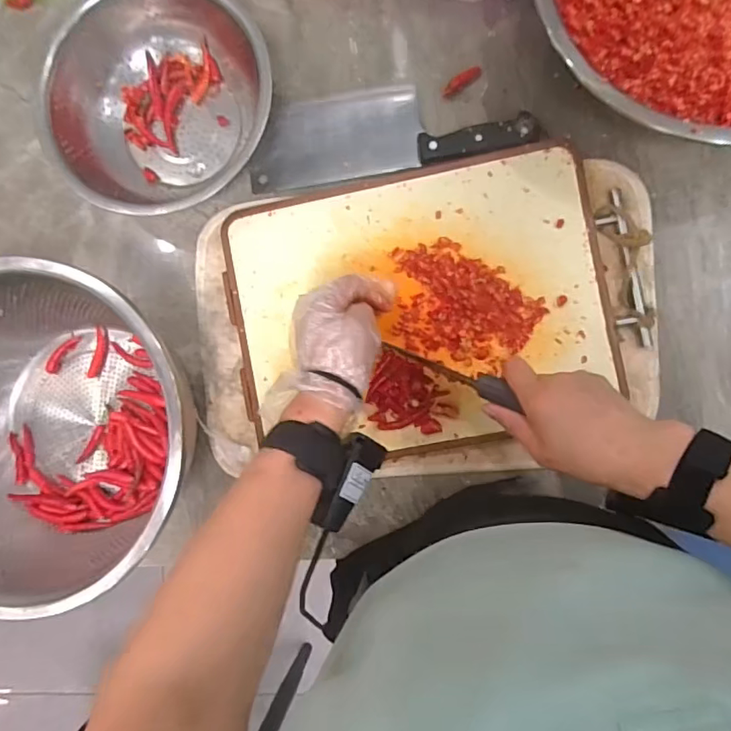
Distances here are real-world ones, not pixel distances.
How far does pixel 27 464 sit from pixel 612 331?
0.59 m

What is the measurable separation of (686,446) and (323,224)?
1.159 feet

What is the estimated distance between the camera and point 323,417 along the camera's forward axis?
37.4 cm

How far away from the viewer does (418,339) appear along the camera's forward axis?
501 mm

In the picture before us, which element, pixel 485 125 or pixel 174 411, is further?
pixel 485 125

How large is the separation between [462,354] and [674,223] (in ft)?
0.76

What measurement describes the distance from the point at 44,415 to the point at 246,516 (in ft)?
1.14

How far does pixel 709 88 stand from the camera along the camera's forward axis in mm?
428

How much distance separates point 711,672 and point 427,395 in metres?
0.34

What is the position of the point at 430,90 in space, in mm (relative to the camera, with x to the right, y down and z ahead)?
(63, -267, 522)

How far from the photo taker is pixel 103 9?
0.49 metres

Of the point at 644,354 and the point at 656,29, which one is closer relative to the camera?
the point at 656,29

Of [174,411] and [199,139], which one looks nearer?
[174,411]

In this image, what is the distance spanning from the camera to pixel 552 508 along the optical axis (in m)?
0.43

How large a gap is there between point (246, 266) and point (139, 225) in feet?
0.44

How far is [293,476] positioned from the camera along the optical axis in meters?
0.35

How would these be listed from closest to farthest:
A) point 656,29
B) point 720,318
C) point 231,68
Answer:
point 656,29, point 720,318, point 231,68

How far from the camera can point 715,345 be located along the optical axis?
0.48 m

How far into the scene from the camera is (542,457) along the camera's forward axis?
0.38 m

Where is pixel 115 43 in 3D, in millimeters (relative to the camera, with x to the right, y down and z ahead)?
(-238, -306, 513)

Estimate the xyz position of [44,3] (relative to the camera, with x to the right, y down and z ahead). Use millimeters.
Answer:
(-335, -378, 565)

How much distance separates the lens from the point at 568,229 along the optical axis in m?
0.49

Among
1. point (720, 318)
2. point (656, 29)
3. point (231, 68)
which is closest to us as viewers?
point (656, 29)
